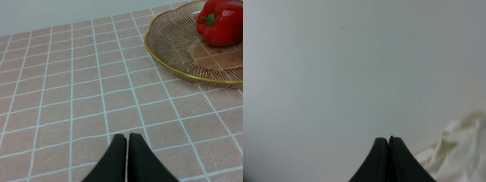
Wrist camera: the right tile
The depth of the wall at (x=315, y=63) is 22.9 in.
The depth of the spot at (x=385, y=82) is 23.3 in.
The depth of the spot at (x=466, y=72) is 21.5 in.
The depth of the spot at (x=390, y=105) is 24.8 in.
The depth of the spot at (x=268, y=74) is 24.3 in.
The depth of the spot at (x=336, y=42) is 21.4 in.
